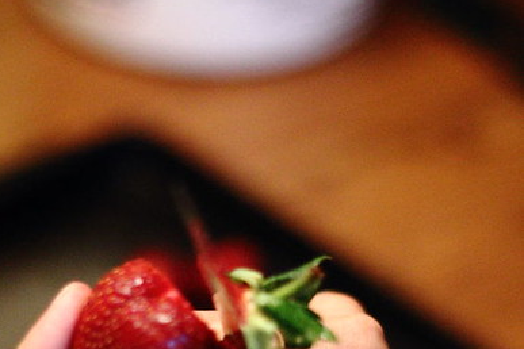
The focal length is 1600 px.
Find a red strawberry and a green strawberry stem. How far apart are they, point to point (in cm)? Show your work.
Red strawberry: at (175, 332), depth ~ 36.1 cm
Green strawberry stem: at (279, 314), depth ~ 35.6 cm
Gap in the image plane ~ 2.4 cm
Depth gap = 36.1 - 35.6 = 0.5 cm
Total distance = sqrt(gap in the image plane**2 + depth gap**2) = sqrt(2.4**2 + 0.5**2) = 2.5 cm
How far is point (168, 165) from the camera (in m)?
0.658
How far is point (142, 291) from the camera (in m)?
0.373
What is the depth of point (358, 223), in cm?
66.6
